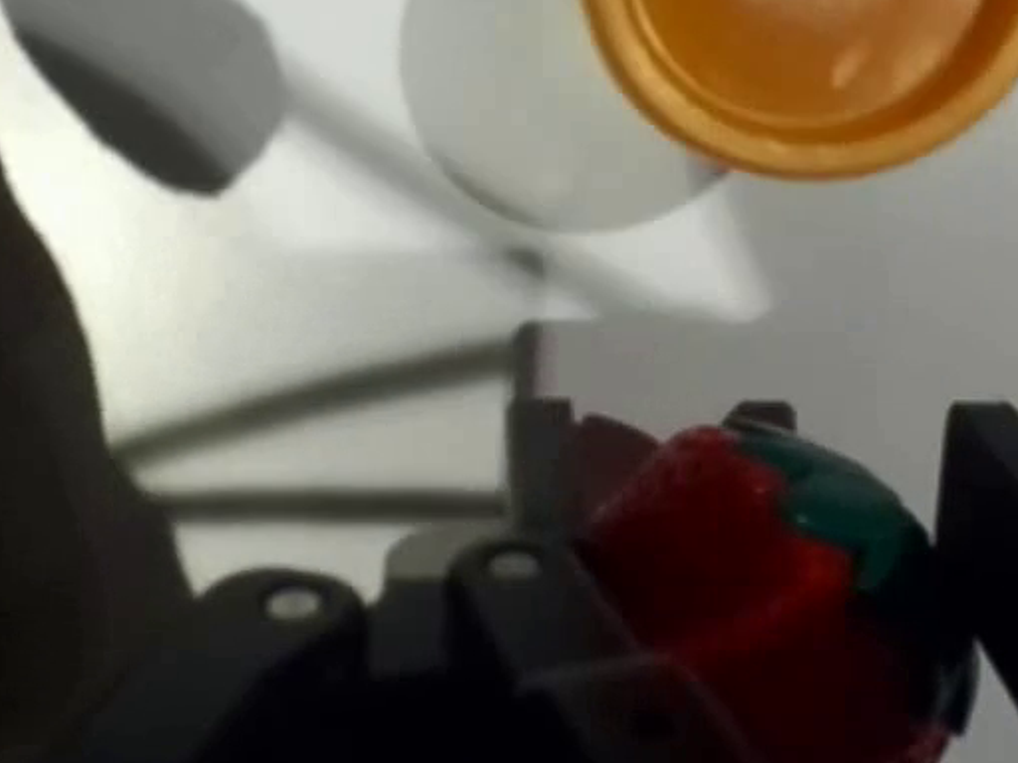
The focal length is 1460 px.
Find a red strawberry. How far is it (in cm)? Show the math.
Position in the image: (732, 583)
Opposite edges: (657, 449), (940, 753)
Apparent span = sqrt((940 - 657)^2 + (753 - 449)^2) = 415 px
True span: about 4.2 cm
Depth = focal length * true span / apparent span = 1460 * 4.2 / 415 = 14.8 cm
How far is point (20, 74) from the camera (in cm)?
20.4
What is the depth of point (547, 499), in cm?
14.1
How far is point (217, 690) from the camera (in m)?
0.107
